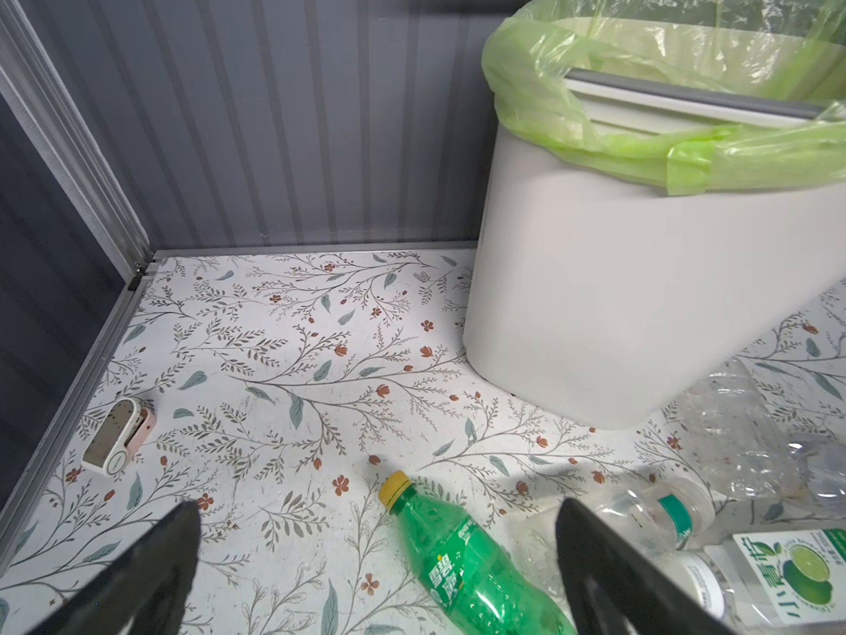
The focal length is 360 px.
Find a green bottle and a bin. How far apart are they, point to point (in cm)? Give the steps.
Green bottle: pixel (462, 566), depth ≈ 25.4 cm
Bin: pixel (611, 300), depth ≈ 25.5 cm
Difference in the image plane ≈ 20.6 cm
Depth difference = 25.5 - 25.4 = 0.1 cm
Total distance = sqrt(difference in the image plane^2 + depth difference^2) = sqrt(20.6^2 + 0.1^2) = 20.6 cm
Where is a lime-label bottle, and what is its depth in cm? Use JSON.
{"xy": [799, 577], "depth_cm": 26.5}
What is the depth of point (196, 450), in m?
0.368
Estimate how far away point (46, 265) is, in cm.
44.1
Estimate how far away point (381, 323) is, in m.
0.471
